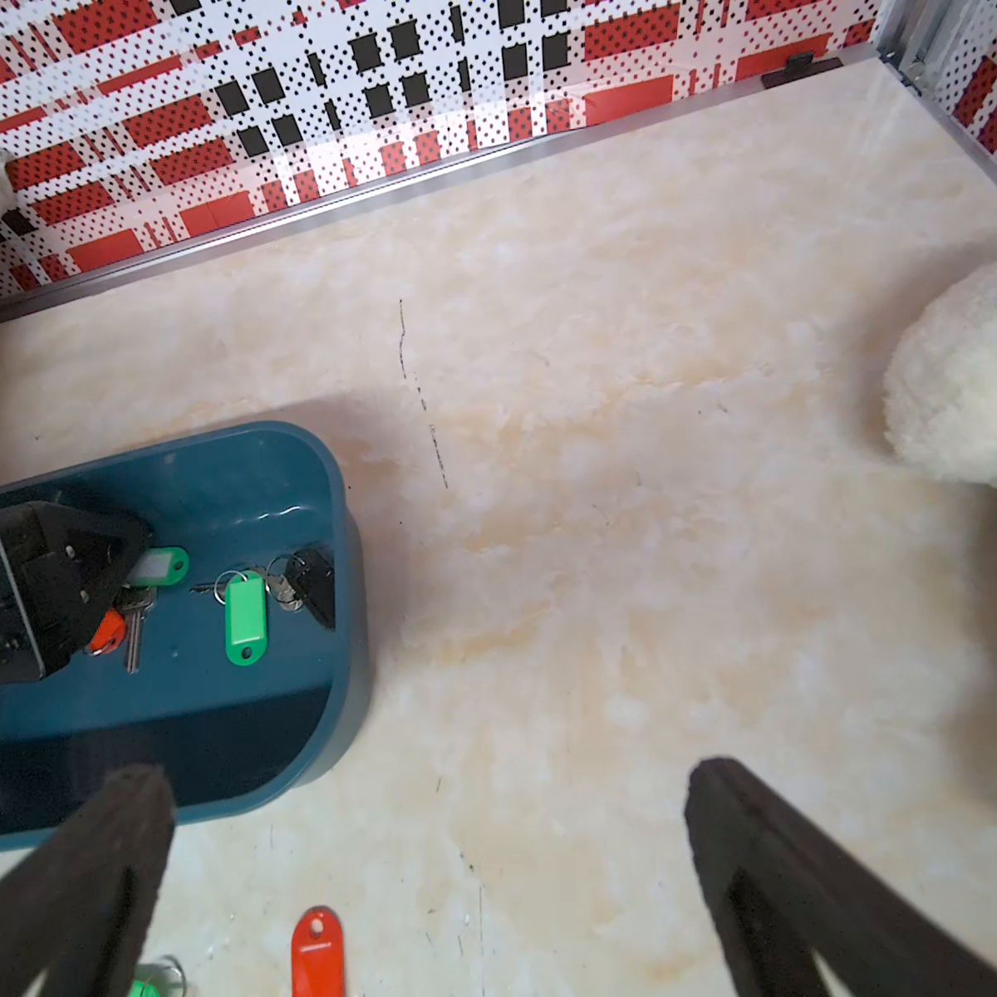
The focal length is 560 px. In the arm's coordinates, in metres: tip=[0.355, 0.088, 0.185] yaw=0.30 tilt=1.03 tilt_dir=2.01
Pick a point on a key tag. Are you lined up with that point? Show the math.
Key tag: at (243, 596)
Going straight down, the gripper lands at: (518, 838)
Offset right in the image: about -0.142 m
Offset up in the image: about 0.108 m
Image right, in the arm's axes = (cos(yaw), sin(yaw)) = (cos(0.30), sin(0.30)) = (0.955, 0.296)
Image up, in the arm's axes = (-sin(yaw), cos(yaw)) = (-0.296, 0.955)
Move = offset right * image right + offset up * image up = -0.142 * (0.955, 0.296) + 0.108 * (-0.296, 0.955) = (-0.168, 0.061) m
Goal = tip + move = (0.355, 0.088) + (-0.168, 0.061) = (0.187, 0.149) m
Distance to move = sqrt((-0.168)^2 + 0.061^2) = 0.179 m
Lined up (within 0.02 m)? 0.179 >= 0.02, so no
